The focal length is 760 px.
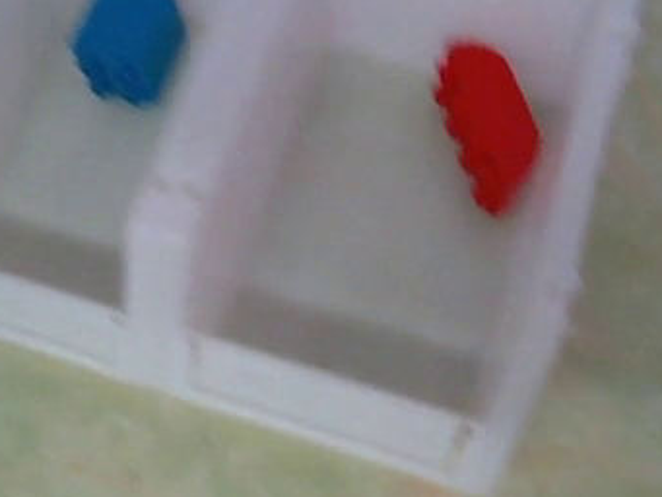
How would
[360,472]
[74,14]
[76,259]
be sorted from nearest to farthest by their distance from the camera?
1. [360,472]
2. [76,259]
3. [74,14]

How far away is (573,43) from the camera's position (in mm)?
285

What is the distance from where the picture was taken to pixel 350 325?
29.4 centimetres

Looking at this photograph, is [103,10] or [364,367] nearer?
[364,367]

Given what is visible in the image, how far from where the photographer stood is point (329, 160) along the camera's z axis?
320 millimetres

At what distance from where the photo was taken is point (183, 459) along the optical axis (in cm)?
28.0

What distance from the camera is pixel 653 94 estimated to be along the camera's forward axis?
1.081 ft

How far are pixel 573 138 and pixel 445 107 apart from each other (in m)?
0.090

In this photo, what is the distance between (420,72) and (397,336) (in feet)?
0.384

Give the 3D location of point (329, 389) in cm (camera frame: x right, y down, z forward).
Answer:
(-0.1, 4.6, 24.2)

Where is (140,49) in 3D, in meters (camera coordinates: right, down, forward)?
(-0.077, -0.080, 0.308)

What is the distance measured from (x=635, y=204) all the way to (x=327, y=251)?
0.125m

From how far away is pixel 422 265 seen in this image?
30.2cm

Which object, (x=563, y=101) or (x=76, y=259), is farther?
(x=76, y=259)

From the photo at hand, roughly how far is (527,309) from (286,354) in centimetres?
10.5

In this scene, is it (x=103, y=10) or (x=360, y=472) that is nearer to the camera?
(x=360, y=472)

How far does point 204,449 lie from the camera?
0.281m

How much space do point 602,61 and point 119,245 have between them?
0.193 meters

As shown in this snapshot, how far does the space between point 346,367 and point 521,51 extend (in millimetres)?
139

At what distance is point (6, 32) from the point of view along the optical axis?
30.9 centimetres

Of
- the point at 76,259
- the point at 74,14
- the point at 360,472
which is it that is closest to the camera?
the point at 360,472

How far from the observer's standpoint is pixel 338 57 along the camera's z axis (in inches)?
13.23

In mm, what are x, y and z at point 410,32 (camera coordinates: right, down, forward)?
(32, -87, 314)
